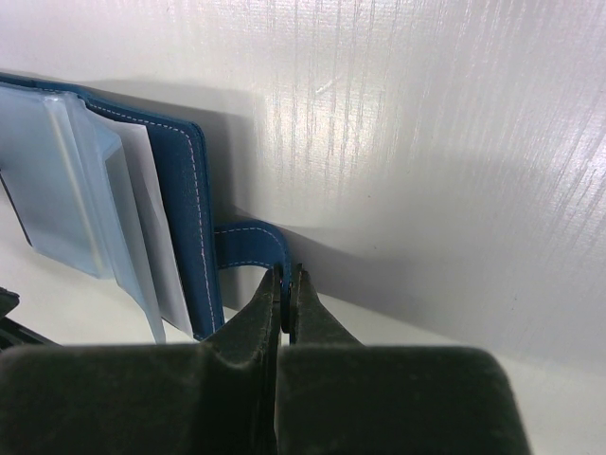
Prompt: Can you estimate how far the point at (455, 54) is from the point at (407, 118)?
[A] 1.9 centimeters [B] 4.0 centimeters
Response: [A] 1.9 centimeters

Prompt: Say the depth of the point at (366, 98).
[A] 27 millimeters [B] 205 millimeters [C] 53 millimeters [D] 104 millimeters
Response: [D] 104 millimeters

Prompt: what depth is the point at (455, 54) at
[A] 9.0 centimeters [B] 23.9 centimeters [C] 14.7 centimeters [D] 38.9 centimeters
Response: [A] 9.0 centimeters

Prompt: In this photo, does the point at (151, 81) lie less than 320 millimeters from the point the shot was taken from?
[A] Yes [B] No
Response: [A] Yes

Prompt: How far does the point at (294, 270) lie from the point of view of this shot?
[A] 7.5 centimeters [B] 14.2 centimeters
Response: [B] 14.2 centimeters

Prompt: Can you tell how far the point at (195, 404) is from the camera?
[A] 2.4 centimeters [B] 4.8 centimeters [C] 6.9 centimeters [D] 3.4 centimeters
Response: [D] 3.4 centimeters

